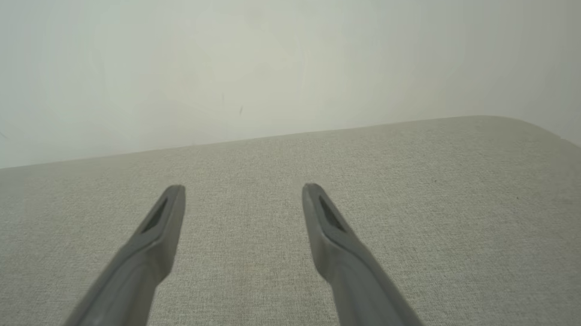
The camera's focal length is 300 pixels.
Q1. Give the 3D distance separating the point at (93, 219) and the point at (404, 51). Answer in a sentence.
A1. Going straight from the point at (93, 219) to the point at (404, 51) covers 0.552 meters.

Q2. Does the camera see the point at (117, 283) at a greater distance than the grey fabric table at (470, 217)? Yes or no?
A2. No.

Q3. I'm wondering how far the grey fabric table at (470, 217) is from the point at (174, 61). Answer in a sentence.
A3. The Euclidean distance from the point at (174, 61) to the grey fabric table at (470, 217) measures 0.514 meters.

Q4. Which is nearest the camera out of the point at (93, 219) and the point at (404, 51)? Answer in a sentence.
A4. Between the point at (404, 51) and the point at (93, 219), the nearer to the camera turns out to be the point at (93, 219).

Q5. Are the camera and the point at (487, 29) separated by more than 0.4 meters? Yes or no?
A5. Yes.

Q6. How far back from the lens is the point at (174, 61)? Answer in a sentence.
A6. The point at (174, 61) has a depth from the camera of 0.531 meters.

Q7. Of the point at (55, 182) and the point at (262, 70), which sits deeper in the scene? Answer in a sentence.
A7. Of the point at (55, 182) and the point at (262, 70), the one farther from the camera is the point at (262, 70).

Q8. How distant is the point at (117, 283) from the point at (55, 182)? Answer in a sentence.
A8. Measured in 3D, the distance from the point at (55, 182) to the point at (117, 283) is 0.412 meters.

